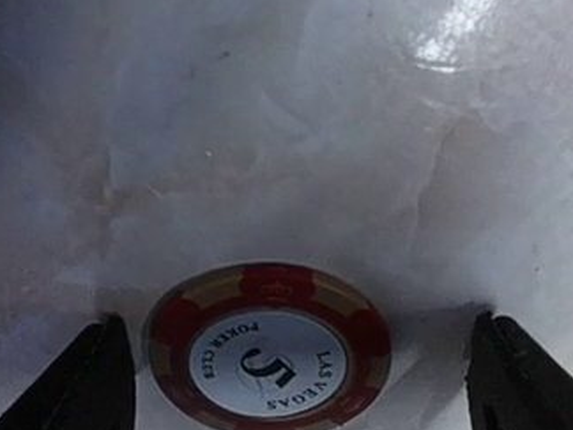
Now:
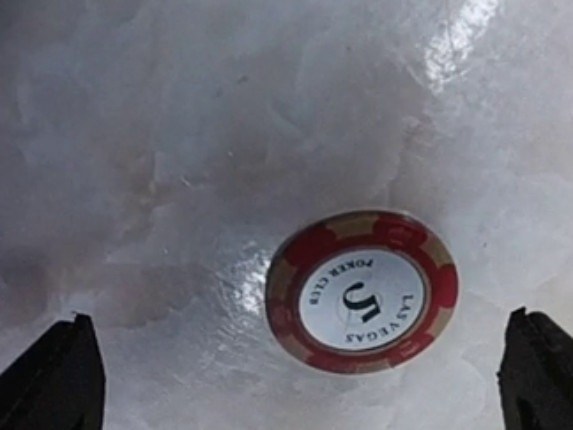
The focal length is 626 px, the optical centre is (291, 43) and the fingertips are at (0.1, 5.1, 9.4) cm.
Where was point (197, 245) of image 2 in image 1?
[168, 265]
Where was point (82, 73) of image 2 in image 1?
[13, 45]
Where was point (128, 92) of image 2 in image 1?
[72, 71]
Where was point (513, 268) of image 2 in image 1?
[568, 295]
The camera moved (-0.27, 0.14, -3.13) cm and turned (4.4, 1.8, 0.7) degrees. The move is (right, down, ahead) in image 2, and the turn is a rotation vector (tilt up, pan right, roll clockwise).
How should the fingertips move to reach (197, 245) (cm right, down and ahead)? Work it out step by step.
Match in image 1: (168, 265)
Lens distortion: large, but it has little effect on this depth
Corrected for the turn = (168, 265) rotated by (-4.4, -1.8, -0.7) degrees = (146, 324)
Disparity in y = 324 - 245 = 79 px
Pixels from centre = 324 - 43 = 281 px
Depth = (focal length × move down - pixels from centre × move ahead) / disparity = (626 × 0.14 - 281 × (-3.13)) / 79 = (87.64 - (-879.53)) / 79 = 967.17 / 79 = 12.2 cm
Right of the camera = (x - centre x) × depth / focal length = (197 - 291) × 12.2 / 626 = -1.8 cm
Down from the camera = (y - centre y) × depth / focal length = (245 - 43) × 12.2 / 626 = 3.9 cm
Offset = (right, down, depth) - fingertips = (-1.8, 3.9, 12.2) - (0.1, 5.1, 9.4) = (-1.9, -1.2, 2.8) cm
Between the fingers? no
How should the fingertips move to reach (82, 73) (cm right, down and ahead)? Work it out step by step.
Match in image 1: (13, 45)
Lens distortion: large, but it has little effect on this depth
Corrected for the turn = (13, 45) rotated by (-4.4, -1.8, -0.7) degrees = (-12, 97)
Disparity in x = -12 - 82 = -94 px
Pixels from centre = -12 - 291 = -303 px
Depth = (focal length × move right - pixels from centre × move ahead) / disparity = (626 × (-0.27) - (-303) × (-3.13)) / (-94) = (-169.02 - 948.39) / (-94) = -1117.41 / (-94) = 11.9 cm
Right of the camera = (x - centre x) × depth / focal length = (82 - 291) × 11.9 / 626 = -4.0 cm
Down from the camera = (y - centre y) × depth / focal length = (73 - 43) × 11.9 / 626 = 0.6 cm
Offset = (right, down, depth) - fingertips = (-4.0, 0.6, 11.9) - (0.1, 5.1, 9.4) = (-4.1, -4.5, 2.5) cm
Between the fingers? no
